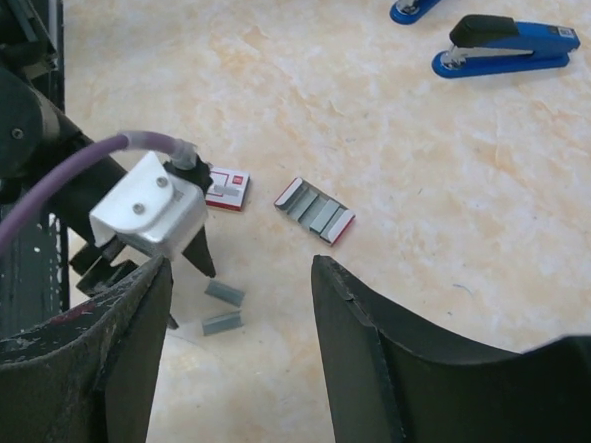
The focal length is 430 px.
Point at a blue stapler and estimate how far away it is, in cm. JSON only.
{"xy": [499, 45], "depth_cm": 46.3}
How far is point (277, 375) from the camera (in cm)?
37.2
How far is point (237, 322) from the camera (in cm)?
39.0
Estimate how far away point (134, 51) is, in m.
0.547
